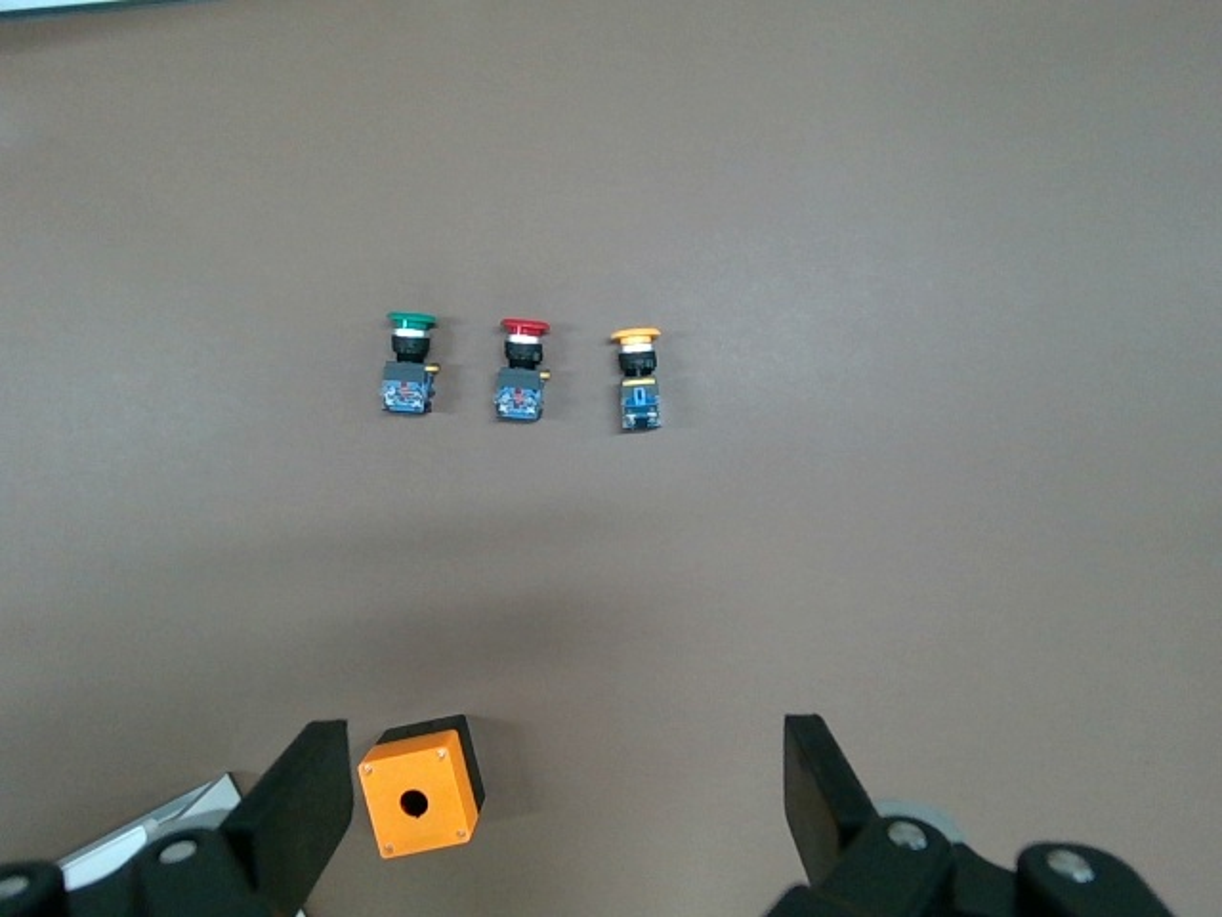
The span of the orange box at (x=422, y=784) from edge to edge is 9 centimeters.
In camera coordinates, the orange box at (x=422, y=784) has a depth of 56 centimeters.
